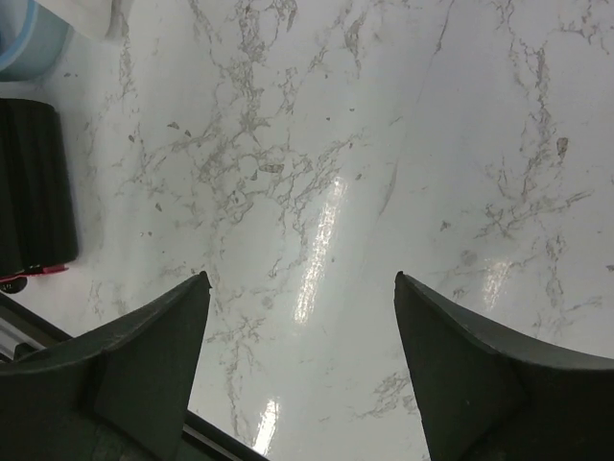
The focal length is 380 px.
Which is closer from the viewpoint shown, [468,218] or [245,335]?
[468,218]

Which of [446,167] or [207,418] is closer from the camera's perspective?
[446,167]

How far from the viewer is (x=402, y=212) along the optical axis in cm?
32.3

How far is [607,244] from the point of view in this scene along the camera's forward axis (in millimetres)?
272

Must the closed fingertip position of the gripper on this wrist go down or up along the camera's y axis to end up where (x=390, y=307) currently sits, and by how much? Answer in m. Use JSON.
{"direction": "down", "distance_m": 0.048}

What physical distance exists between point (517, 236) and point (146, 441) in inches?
11.49

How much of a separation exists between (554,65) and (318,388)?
1.114 feet

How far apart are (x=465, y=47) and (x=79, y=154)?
1.444 ft

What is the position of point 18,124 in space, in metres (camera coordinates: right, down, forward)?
(-0.316, -0.118, 0.410)

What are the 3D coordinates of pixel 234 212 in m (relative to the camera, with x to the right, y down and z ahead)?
(-0.072, -0.019, 0.385)

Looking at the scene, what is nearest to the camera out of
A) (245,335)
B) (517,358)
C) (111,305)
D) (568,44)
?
(517,358)

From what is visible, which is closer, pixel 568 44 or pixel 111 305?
pixel 568 44

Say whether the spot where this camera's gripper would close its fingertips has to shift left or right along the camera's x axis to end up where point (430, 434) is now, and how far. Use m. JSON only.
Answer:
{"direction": "right", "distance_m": 0.039}

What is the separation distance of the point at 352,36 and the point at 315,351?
0.955 feet

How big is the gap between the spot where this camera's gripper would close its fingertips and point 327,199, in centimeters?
20.5

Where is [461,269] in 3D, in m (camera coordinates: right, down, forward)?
(0.130, 0.031, 0.310)

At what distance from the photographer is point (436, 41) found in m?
0.300

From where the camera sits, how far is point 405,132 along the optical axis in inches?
12.41

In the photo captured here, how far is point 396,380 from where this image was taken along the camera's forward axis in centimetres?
34.1

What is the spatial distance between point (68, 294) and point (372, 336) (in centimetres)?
40.5

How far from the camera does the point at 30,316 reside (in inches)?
20.94

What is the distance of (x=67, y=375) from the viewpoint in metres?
0.062

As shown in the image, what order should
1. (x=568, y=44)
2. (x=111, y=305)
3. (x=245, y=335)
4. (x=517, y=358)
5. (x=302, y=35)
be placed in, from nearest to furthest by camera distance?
(x=517, y=358)
(x=568, y=44)
(x=302, y=35)
(x=245, y=335)
(x=111, y=305)

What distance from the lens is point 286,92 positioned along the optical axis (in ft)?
1.150

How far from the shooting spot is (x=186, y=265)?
0.415m

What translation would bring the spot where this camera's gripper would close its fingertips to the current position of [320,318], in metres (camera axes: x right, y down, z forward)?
(0.017, 0.063, 0.213)

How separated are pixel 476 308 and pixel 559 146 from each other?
0.140 metres
